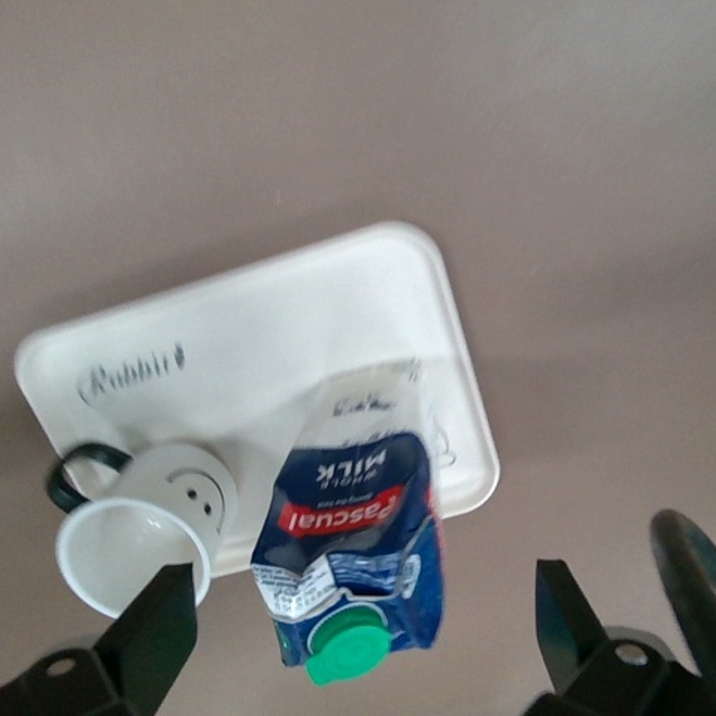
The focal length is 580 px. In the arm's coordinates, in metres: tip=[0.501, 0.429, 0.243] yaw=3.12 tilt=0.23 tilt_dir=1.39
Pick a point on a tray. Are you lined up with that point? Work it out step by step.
Tray: at (249, 345)
Where the gripper would land: (395, 329)
Error right in the image: about -0.101 m
Error up in the image: about -0.011 m
Image right, in the arm's axes = (cos(yaw), sin(yaw)) = (cos(3.12), sin(3.12)) = (-1.000, 0.022)
Image up, in the arm's axes = (-sin(yaw), cos(yaw)) = (-0.022, -1.000)
Move = error right * image right + error up * image up = -0.101 * (-1.000, 0.022) + (-0.011) * (-0.022, -1.000) = (0.101, 0.009) m
New position = tip + move = (0.501, 0.429) + (0.101, 0.009) = (0.602, 0.438) m
Length of the move = sqrt(0.101^2 + 0.009^2) = 0.101 m
Lined up (within 0.02 m)? 0.101 >= 0.02, so no
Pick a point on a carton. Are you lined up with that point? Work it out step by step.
Carton: at (355, 536)
Where the gripper would land: (395, 329)
Error right in the image: about -0.009 m
Error up in the image: about -0.023 m
Image right, in the arm's axes = (cos(yaw), sin(yaw)) = (cos(3.12), sin(3.12)) = (-1.000, 0.022)
Image up, in the arm's axes = (-sin(yaw), cos(yaw)) = (-0.022, -1.000)
Move = error right * image right + error up * image up = -0.009 * (-1.000, 0.022) + (-0.023) * (-0.022, -1.000) = (0.010, 0.023) m
New position = tip + move = (0.501, 0.429) + (0.010, 0.023) = (0.511, 0.452) m
Length of the move = sqrt(0.010^2 + 0.023^2) = 0.025 m
Lined up (within 0.02 m)? 0.025 >= 0.02, so no
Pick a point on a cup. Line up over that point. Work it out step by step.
Cup: at (145, 530)
Where the gripper would land: (395, 329)
Error right in the image: about -0.172 m
Error up in the image: about -0.129 m
Image right, in the arm's axes = (cos(yaw), sin(yaw)) = (cos(3.12), sin(3.12)) = (-1.000, 0.022)
Image up, in the arm's axes = (-sin(yaw), cos(yaw)) = (-0.022, -1.000)
Move = error right * image right + error up * image up = -0.172 * (-1.000, 0.022) + (-0.129) * (-0.022, -1.000) = (0.175, 0.125) m
New position = tip + move = (0.501, 0.429) + (0.175, 0.125) = (0.676, 0.554) m
Length of the move = sqrt(0.175^2 + 0.125^2) = 0.215 m
Lined up before moving (within 0.02 m)? 0.215 >= 0.02, so no
